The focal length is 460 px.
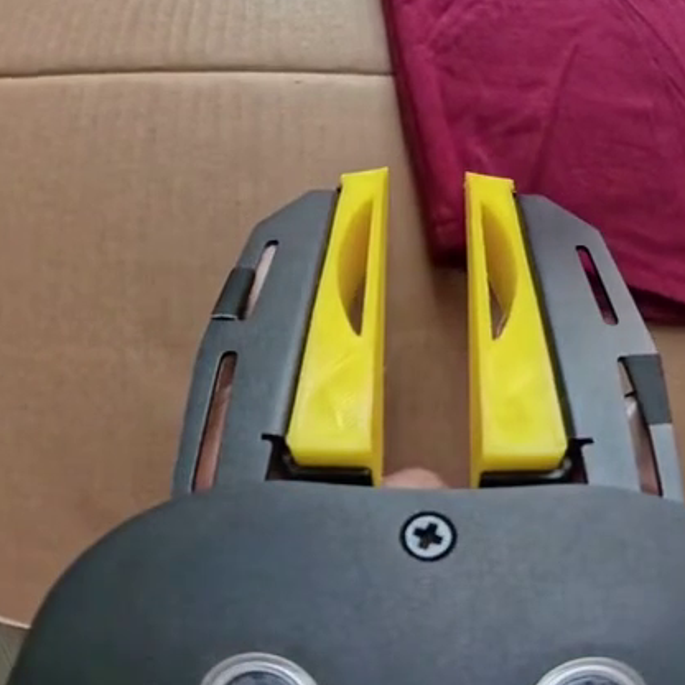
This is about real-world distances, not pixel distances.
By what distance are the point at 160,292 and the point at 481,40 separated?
265mm

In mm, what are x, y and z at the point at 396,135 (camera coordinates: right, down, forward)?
(31, -121, 255)

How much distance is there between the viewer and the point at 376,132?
25.4 cm

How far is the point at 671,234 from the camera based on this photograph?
0.270 m

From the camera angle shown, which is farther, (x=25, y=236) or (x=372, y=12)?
(x=372, y=12)

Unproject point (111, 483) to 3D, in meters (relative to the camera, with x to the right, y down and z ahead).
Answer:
(-0.115, 0.077, 0.225)

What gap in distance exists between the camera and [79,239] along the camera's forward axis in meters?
0.229

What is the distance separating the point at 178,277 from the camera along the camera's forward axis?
23.5 centimetres

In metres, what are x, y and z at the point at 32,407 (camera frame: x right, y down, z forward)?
(-0.160, 0.045, 0.221)

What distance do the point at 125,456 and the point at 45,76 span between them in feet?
0.750

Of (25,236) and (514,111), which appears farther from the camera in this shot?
(514,111)

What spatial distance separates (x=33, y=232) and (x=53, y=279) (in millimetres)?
29

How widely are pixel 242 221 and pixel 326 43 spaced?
0.439ft

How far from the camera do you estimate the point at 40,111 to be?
0.229 metres

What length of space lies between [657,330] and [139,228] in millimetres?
327

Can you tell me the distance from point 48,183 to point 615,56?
0.419 m

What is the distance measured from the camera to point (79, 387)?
22.6cm

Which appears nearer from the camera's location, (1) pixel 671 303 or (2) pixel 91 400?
(2) pixel 91 400

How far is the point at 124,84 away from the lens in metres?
0.237

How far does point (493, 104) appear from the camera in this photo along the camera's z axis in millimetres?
257

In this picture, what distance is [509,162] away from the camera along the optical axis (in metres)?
0.254
